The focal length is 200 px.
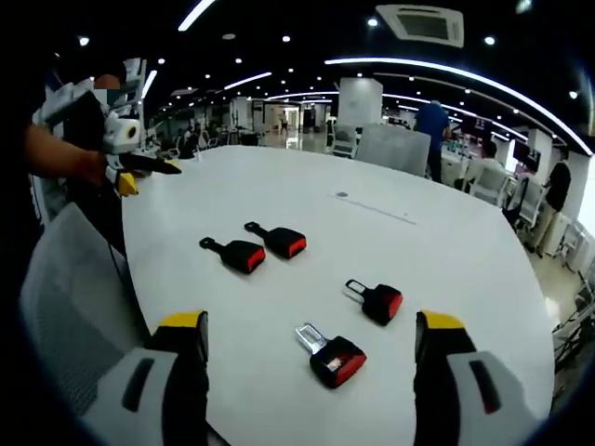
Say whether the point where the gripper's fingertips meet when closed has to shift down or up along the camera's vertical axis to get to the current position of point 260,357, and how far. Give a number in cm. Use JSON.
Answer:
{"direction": "down", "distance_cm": 8.7}

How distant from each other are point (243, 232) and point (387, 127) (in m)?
1.11

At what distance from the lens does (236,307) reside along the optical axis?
0.817 feet

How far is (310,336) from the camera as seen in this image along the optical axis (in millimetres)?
217

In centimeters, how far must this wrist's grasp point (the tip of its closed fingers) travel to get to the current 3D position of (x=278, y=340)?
11.9

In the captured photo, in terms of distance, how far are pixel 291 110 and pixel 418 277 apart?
696.0cm

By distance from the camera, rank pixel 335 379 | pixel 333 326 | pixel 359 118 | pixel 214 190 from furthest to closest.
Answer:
pixel 359 118
pixel 214 190
pixel 333 326
pixel 335 379

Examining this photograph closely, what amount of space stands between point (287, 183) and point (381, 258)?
17.94 inches

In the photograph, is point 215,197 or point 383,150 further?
point 383,150

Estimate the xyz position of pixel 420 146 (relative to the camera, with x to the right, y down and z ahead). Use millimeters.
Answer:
(678, -483, 938)

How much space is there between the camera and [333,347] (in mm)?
180

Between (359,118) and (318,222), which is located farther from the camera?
(359,118)

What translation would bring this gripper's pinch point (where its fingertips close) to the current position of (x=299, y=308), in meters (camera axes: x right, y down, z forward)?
(-0.011, 0.048, 0.130)

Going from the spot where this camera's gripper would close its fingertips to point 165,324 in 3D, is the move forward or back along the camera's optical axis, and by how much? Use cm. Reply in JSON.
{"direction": "back", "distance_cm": 4.8}

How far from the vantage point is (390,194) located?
25.20 inches

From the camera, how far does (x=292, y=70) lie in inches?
179.65

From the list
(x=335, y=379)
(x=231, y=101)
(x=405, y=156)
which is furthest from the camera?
(x=231, y=101)

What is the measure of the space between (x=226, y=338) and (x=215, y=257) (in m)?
0.17

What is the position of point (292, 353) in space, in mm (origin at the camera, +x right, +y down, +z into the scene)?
(-15, 146, 196)

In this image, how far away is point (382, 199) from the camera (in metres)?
0.60

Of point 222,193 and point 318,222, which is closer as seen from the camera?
point 318,222

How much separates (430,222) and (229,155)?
49.51 inches

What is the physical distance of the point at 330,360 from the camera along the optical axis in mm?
165

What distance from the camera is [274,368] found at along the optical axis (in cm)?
17.8

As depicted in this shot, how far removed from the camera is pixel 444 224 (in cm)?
47.5

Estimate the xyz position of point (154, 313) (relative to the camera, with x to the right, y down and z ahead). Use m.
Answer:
(-0.228, 0.129, 0.213)

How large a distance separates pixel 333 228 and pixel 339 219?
1.76 inches
